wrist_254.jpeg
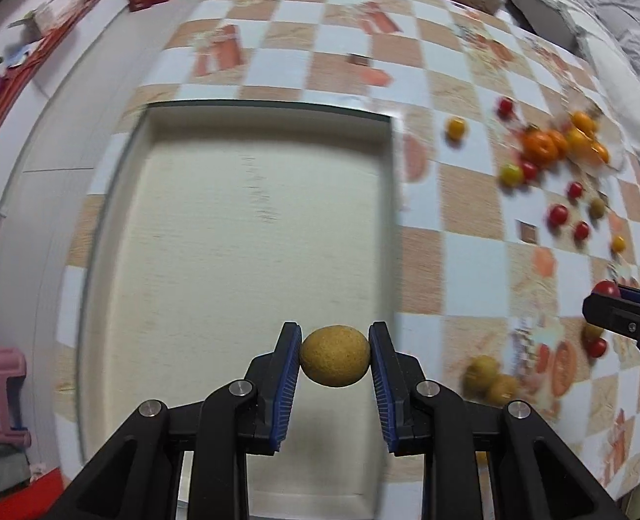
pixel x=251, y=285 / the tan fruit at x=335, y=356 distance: 11 cm.
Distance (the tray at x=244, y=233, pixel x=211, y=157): 7 cm.
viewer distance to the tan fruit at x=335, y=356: 11 cm.
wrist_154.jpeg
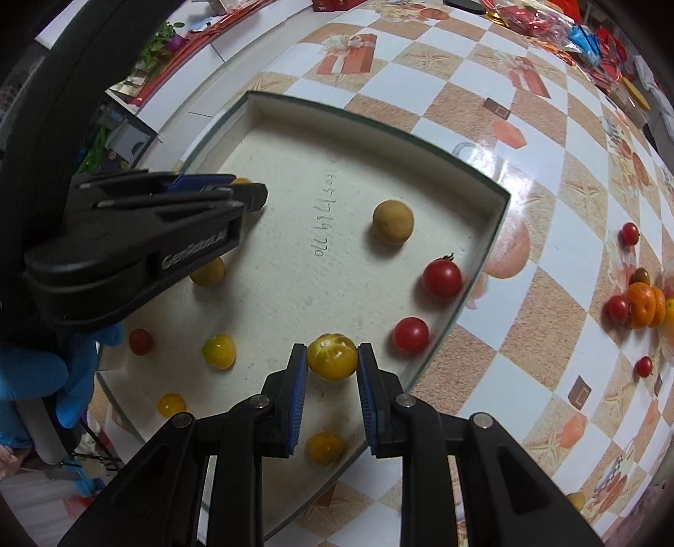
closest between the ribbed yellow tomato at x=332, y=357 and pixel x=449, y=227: The ribbed yellow tomato at x=332, y=357.
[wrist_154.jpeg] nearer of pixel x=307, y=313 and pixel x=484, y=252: Pixel x=484, y=252.
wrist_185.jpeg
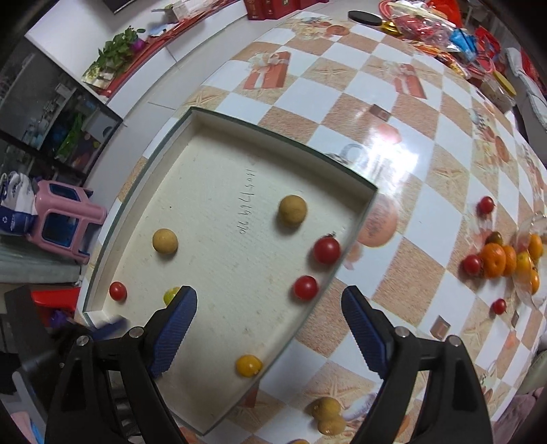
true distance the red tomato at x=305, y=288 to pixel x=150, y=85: 157 cm.
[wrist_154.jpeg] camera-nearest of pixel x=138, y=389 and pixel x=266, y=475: Pixel x=266, y=475.
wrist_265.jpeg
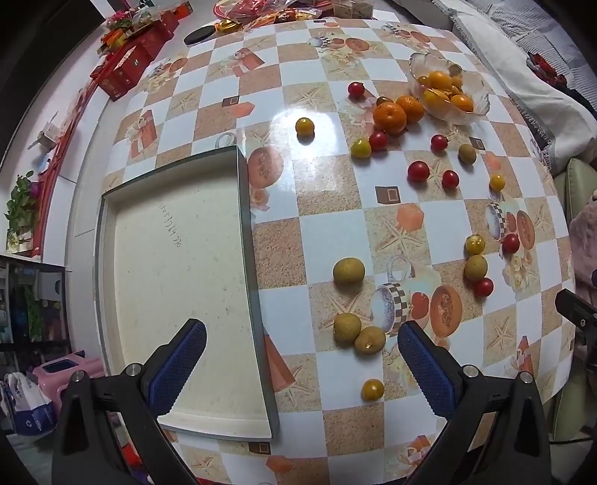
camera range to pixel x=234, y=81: 27 cm.
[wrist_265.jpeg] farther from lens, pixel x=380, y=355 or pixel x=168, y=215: Pixel x=168, y=215.
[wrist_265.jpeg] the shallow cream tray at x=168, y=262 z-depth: 22 cm.
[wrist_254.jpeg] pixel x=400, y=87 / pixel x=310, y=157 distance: 13 cm.
